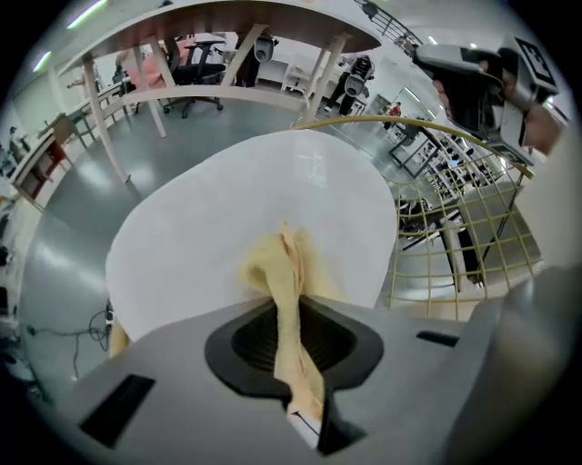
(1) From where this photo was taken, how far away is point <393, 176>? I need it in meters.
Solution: 1.520 meters
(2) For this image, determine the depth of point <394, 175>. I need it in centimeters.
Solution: 155.2 centimeters
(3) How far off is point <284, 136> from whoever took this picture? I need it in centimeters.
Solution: 21.2 centimeters
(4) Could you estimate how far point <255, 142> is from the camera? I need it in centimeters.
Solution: 19.7 centimeters
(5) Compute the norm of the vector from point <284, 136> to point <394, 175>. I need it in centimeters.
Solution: 205.9 centimeters
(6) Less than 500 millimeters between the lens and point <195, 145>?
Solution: nope
